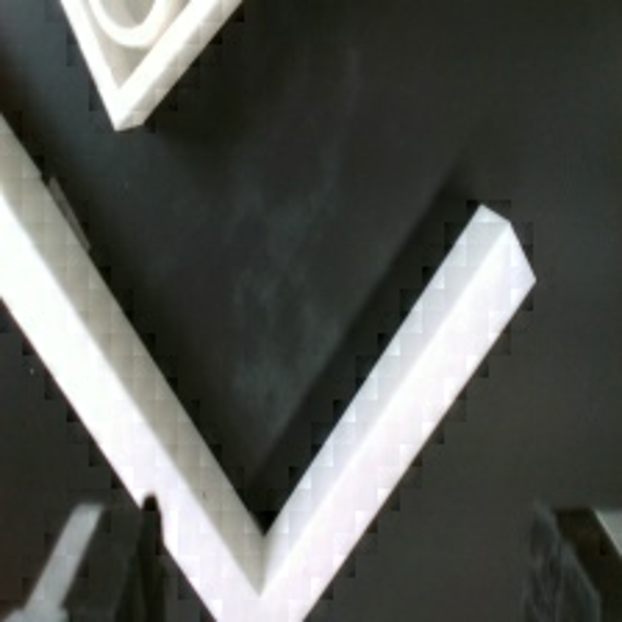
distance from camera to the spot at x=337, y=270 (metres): 0.218
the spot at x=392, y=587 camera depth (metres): 0.247
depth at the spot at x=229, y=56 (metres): 0.200
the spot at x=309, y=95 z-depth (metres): 0.205
